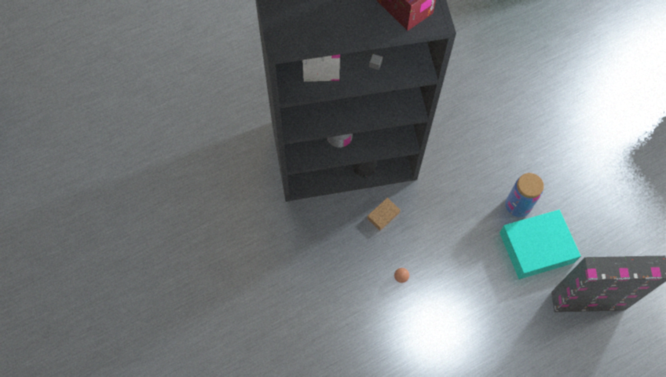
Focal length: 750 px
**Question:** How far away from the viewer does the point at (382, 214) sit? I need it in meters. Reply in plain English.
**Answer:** It's 2.01 m away.

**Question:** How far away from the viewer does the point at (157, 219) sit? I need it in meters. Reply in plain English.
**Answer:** It's 2.02 m away.

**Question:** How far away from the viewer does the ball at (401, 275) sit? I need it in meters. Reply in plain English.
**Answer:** It's 1.93 m away.

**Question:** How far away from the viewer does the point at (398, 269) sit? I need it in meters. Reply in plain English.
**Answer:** It's 1.94 m away.

